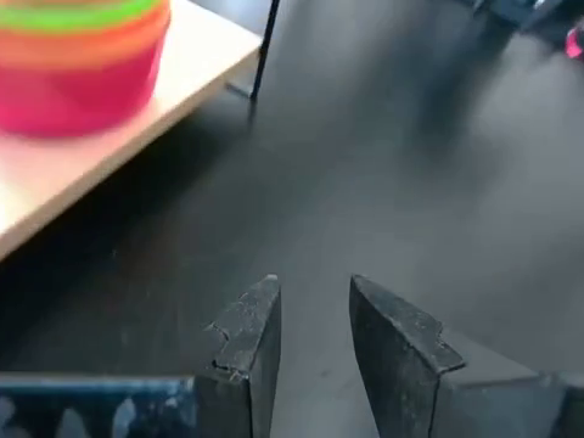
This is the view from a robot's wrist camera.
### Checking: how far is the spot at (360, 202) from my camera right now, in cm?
I'd say 28.4 cm.

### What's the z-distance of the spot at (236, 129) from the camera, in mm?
It's roughly 301 mm from the lens.

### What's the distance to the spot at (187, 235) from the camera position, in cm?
Depth: 23.3 cm.

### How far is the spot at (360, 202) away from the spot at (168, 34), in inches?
~7.1 in

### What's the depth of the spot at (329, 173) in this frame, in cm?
The depth is 29.4 cm.

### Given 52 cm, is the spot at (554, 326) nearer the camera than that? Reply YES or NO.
YES

